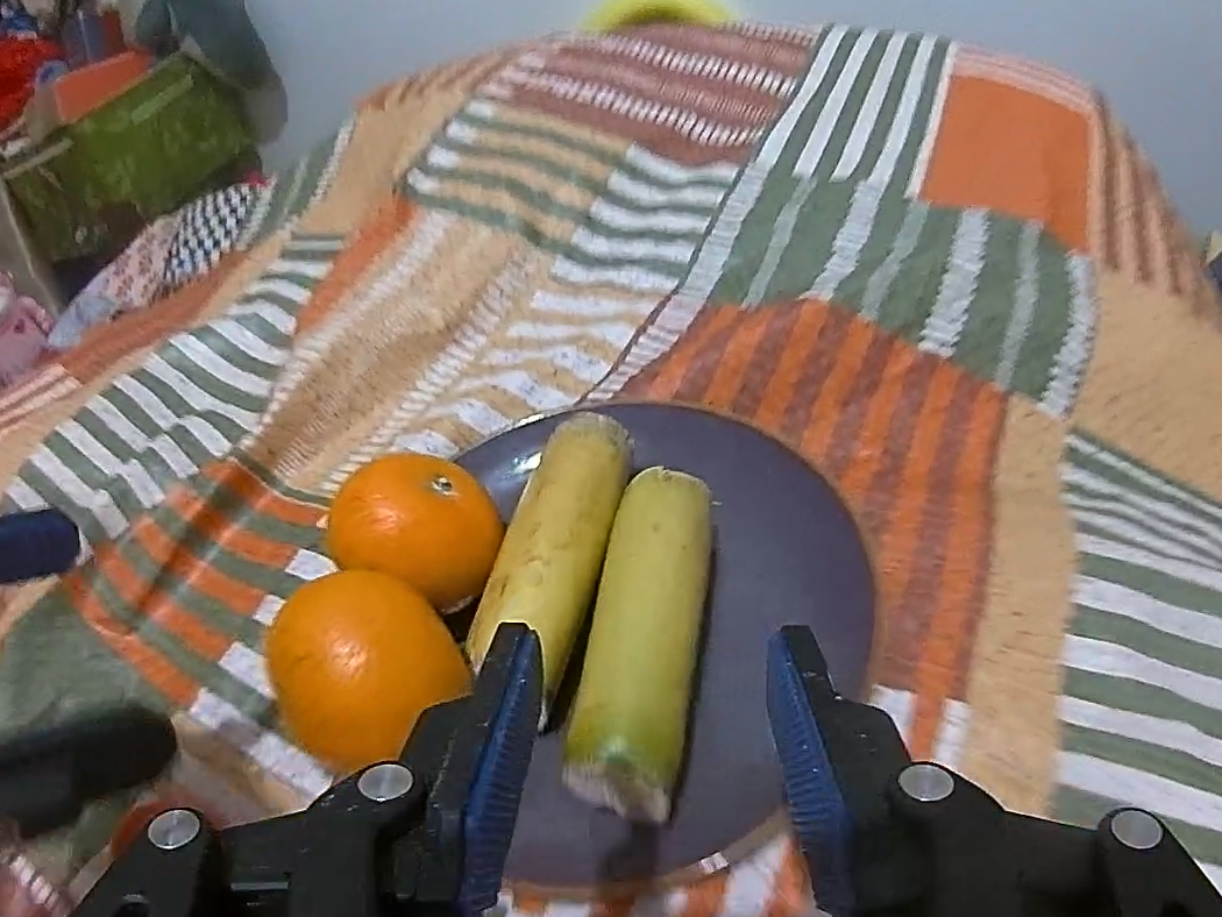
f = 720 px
- Does the long yellow-green fruit at x=626, y=733 need to move down or up in the image so that it reaches the dark plate at x=788, y=545?
A. down
B. up
- B.
- Considering only width, is the long yellow-green fruit at x=626, y=733 too wide to pass between fingers opened to 6.4cm?
A. Yes
B. No
- B.
